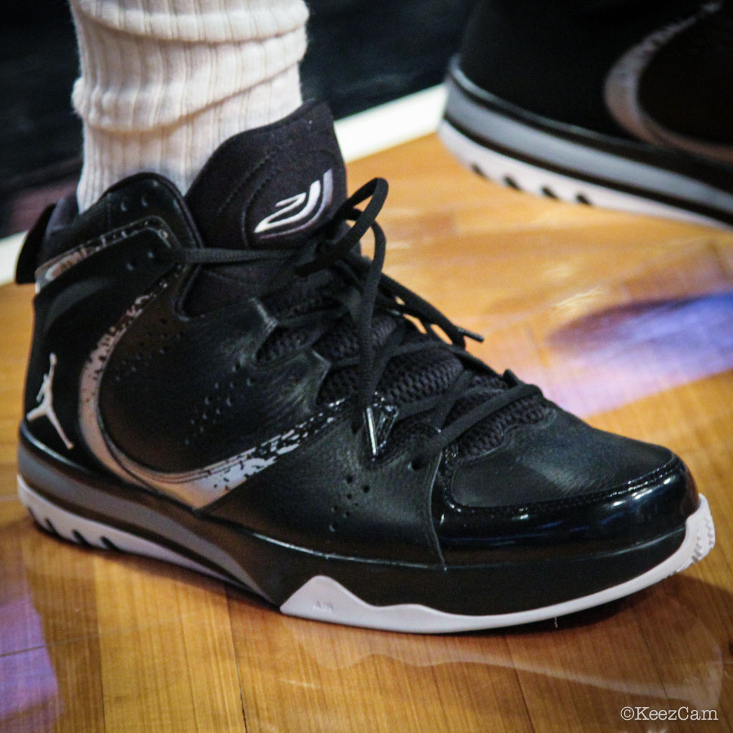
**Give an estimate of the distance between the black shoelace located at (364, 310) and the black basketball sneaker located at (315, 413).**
Close to 49 mm.

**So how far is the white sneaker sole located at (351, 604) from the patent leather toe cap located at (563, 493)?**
roughly 106 mm

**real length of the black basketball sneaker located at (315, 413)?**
It comes to about 307 mm.

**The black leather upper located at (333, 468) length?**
Probably 287 mm.

